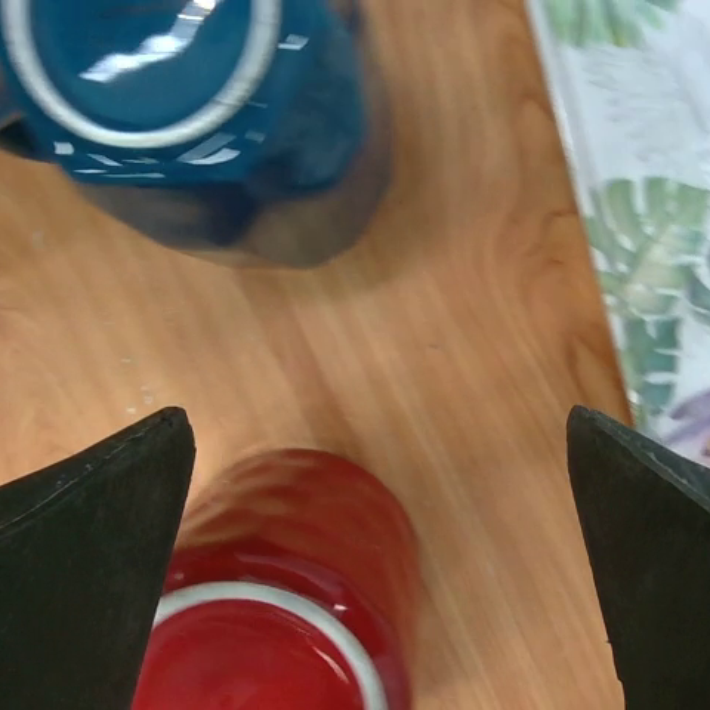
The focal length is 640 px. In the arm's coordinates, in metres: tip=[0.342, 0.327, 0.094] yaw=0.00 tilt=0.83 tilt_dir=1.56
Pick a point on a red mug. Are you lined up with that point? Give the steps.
Red mug: at (278, 592)
Where the gripper would land if lowered vertically: (365, 391)
Gap right in the picture ~ -0.018 m
Gap up in the picture ~ -0.036 m
Picture right, in the arm's axes = (cos(yaw), sin(yaw)) = (cos(0.00), sin(0.00)) = (1.000, 0.000)
Picture up, in the arm's axes = (-sin(yaw), cos(yaw)) = (0.000, 1.000)
Move = gap right * picture right + gap up * picture up = -0.018 * (1.000, 0.000) + (-0.036) * (0.000, 1.000) = (-0.018, -0.036) m
Goal = tip + move = (0.342, 0.327) + (-0.018, -0.036) = (0.324, 0.291) m
Length of the move = sqrt((-0.018)**2 + (-0.036)**2) = 0.040 m
Lined up (within 0.02 m)? 0.040 >= 0.02, so no
